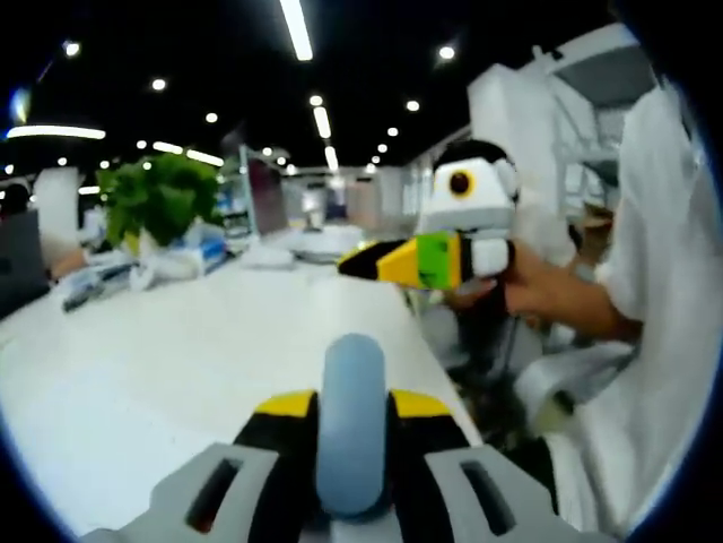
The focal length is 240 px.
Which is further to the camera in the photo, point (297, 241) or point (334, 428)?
point (297, 241)

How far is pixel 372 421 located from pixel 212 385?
119 mm

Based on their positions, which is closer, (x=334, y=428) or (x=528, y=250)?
(x=334, y=428)

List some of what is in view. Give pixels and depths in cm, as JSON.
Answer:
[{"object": "bare white desk", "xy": [171, 361], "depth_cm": 14.2}]

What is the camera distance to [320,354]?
0.177 metres

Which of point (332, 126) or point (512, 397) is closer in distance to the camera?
point (512, 397)

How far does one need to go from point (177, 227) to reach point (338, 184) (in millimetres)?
6096

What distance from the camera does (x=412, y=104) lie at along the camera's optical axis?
3.017m

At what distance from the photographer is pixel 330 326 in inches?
8.75

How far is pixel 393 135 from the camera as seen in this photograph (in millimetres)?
4695

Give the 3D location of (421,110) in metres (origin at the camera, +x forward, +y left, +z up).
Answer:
(3.360, -1.113, 2.990)

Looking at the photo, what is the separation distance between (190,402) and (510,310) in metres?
0.269

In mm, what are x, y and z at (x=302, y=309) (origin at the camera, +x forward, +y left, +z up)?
(257, 62, -32)

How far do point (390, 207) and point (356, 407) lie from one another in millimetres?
6179

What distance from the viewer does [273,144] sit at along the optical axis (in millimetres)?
4653

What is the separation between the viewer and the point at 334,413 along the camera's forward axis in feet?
0.241

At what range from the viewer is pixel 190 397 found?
0.112 metres

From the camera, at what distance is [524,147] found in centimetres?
151.7
